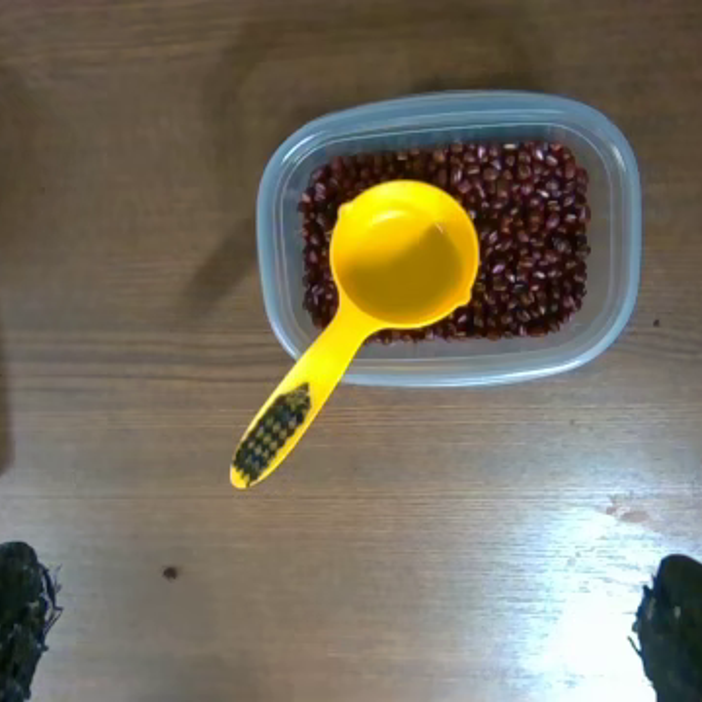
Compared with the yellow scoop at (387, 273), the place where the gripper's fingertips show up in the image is lower.
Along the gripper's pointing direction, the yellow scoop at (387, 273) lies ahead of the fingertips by 194 millimeters.
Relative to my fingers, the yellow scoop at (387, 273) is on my right.
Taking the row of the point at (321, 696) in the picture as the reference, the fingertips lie above it.
